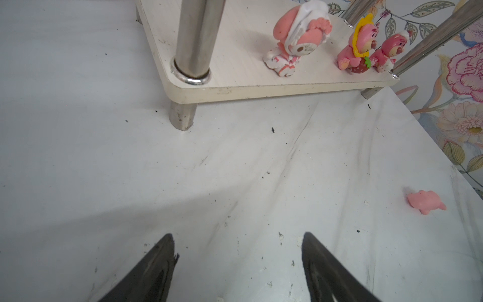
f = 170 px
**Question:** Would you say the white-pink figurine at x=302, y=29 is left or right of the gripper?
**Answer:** right

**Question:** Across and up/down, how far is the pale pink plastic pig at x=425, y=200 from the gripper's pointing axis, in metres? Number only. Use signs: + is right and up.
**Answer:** 0.30, -0.11

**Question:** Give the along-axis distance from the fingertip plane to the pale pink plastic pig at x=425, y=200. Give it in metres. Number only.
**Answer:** 0.14

